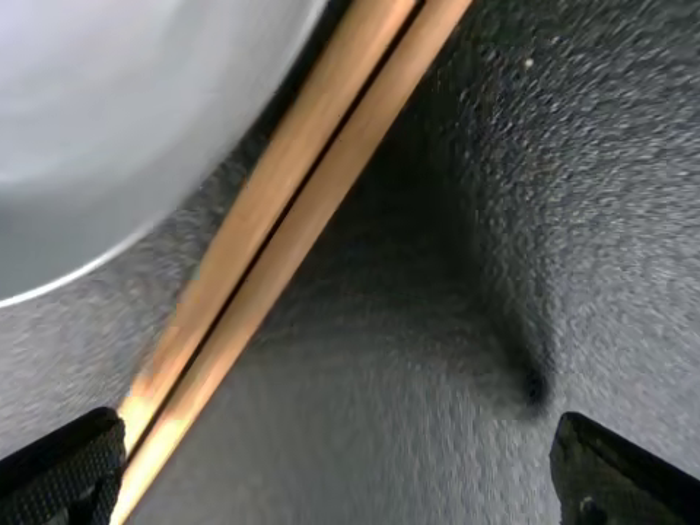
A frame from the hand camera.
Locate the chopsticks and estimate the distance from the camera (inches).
(298, 191), 3.4 inches
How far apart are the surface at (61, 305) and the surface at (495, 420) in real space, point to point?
3.9 inches
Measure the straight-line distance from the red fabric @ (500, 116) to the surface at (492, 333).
no red fabric visible
